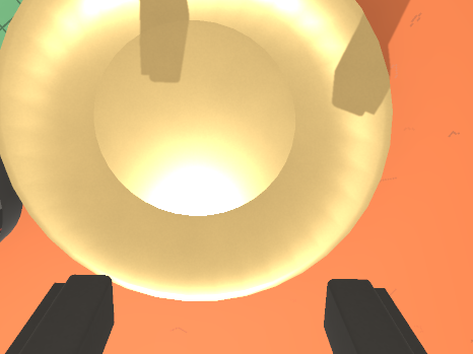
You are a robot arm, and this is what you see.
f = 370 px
Must the jaws be moved left so they line up with the plate at (192, 107)? Write 1 for yes and 0 for no. 1
How far do I need to slide sideways to line up with the surface at (348, 113) in mm? Roughly is fine. 46 millimeters to the right.
In the wrist camera image, does the gripper need to move up or down to point straight at the plate at (192, 107)? Up.
How far ahead along the tool axis is the plate at (192, 107) from the TCP in mm? Roughly is fine. About 66 millimeters.
